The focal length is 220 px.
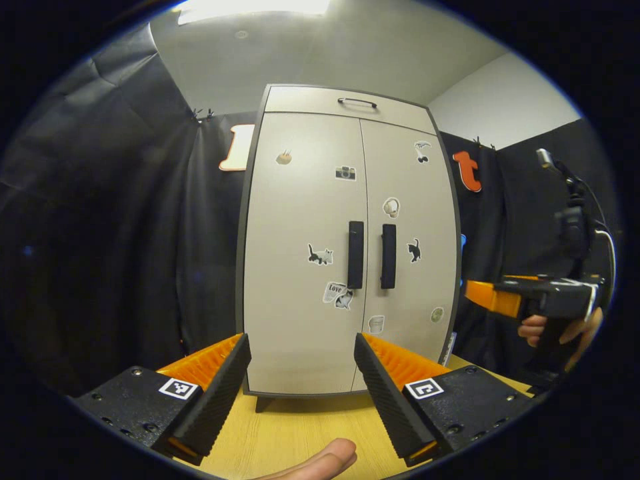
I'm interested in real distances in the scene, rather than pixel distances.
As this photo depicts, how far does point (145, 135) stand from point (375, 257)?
837mm

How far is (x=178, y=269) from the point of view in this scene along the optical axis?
29.67 inches

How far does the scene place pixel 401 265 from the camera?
0.427m

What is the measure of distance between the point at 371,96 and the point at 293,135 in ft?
0.994

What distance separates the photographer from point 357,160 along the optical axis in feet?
1.461

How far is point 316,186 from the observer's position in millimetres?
425

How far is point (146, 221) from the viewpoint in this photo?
1.877 ft

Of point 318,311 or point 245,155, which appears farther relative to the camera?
point 245,155

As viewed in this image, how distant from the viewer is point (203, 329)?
74.9cm

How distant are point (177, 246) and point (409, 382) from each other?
94.7 centimetres

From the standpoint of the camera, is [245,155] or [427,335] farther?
[245,155]

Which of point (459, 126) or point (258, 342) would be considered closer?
point (258, 342)

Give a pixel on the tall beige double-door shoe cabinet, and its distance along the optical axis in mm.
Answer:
(344, 253), 416 mm

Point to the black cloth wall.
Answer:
(111,234)

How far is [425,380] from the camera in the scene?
0.068 metres

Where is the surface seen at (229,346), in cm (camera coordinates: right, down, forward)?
(-6.0, 8.2, 11.8)

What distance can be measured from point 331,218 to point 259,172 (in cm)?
18.6

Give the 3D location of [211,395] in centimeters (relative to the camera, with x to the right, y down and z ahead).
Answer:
(-4.6, 7.9, 6.0)

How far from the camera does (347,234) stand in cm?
42.1
